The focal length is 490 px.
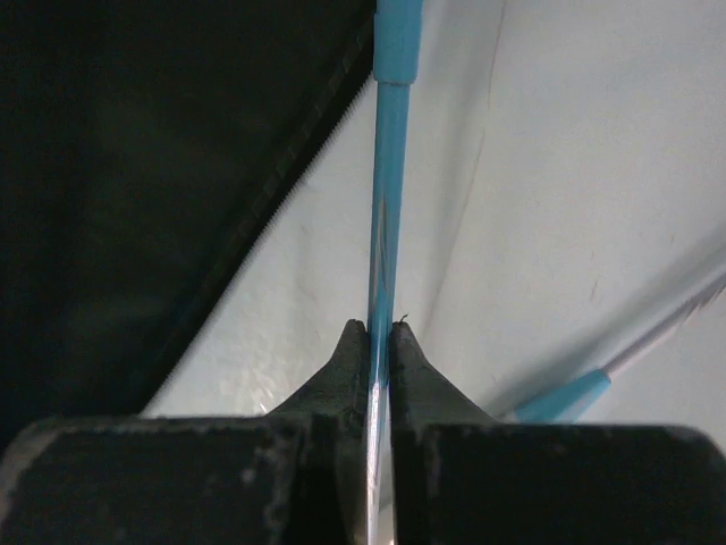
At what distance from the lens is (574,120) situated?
0.598ft

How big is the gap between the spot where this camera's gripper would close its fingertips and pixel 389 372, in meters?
0.046

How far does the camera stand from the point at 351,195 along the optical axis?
0.201 m

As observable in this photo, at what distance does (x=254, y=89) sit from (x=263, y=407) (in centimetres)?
15.5

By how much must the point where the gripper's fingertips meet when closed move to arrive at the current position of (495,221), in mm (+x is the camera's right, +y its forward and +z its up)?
(50, 52, 39)

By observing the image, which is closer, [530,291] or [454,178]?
[454,178]

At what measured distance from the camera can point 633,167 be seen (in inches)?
7.42

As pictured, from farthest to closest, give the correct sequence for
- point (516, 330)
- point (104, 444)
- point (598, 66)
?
point (516, 330) → point (598, 66) → point (104, 444)

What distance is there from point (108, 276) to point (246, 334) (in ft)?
0.217

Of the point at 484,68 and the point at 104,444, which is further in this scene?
the point at 484,68

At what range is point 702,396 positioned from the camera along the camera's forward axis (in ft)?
0.773

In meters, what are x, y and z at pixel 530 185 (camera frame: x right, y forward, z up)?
(0.068, 0.194, 0.035)

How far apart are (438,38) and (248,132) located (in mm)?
79

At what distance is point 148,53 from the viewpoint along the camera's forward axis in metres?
0.180

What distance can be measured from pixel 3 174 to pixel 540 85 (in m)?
0.217

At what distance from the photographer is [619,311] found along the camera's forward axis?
21.7cm

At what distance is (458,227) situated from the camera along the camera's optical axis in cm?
20.4

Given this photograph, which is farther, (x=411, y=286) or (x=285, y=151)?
(x=411, y=286)

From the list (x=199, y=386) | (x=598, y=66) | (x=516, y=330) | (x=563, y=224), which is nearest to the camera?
(x=598, y=66)

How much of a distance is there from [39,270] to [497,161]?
20.6 centimetres

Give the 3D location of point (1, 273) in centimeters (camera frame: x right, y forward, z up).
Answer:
(-16.3, 22.5, 0.0)

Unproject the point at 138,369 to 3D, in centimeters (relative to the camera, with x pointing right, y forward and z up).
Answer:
(-11.1, 24.5, -4.8)

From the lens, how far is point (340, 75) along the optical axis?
17.9 cm

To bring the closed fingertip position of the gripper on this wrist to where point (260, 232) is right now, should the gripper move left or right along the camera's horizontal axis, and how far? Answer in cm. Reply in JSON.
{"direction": "left", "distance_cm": 4.9}

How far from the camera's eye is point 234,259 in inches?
8.51

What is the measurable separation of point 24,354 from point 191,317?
0.091 meters

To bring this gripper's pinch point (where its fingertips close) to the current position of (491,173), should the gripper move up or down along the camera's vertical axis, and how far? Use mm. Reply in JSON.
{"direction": "up", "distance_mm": 58}
